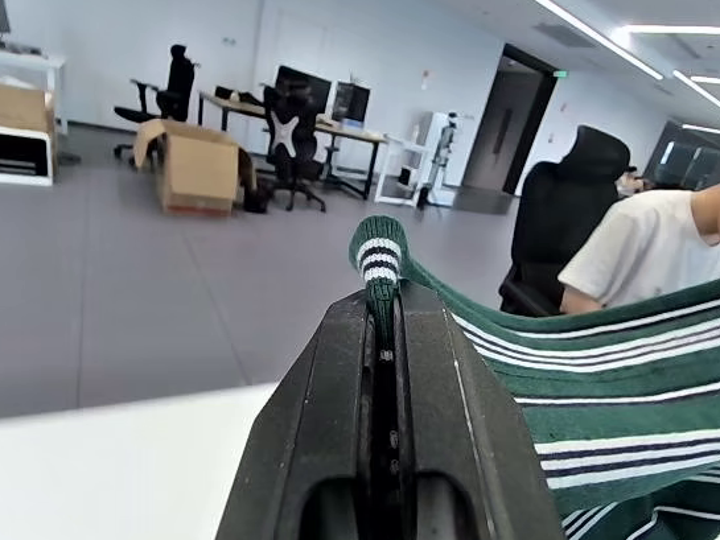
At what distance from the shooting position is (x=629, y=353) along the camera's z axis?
0.407 feet

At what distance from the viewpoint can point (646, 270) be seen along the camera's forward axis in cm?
87.8

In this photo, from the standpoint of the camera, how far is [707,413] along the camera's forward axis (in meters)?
0.120

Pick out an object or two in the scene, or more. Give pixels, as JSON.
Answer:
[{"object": "T-shirt", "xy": [601, 405]}]

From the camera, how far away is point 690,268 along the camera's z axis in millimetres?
860

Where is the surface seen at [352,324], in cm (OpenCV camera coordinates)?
(-0.2, 1.0, 7.6)

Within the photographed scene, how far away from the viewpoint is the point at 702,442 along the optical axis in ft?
0.380

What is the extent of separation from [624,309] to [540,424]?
0.060 meters

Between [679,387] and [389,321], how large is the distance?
10.3 cm

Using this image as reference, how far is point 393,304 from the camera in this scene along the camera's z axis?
0.273 ft

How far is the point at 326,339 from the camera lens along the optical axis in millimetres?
72

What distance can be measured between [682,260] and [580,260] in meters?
0.187

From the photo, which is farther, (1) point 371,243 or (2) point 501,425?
(1) point 371,243

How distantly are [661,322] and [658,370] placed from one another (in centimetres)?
1.8

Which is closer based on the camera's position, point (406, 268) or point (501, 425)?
point (501, 425)

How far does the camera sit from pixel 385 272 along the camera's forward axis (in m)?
0.091

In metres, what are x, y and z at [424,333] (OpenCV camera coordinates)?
(0.011, 0.011, 0.071)
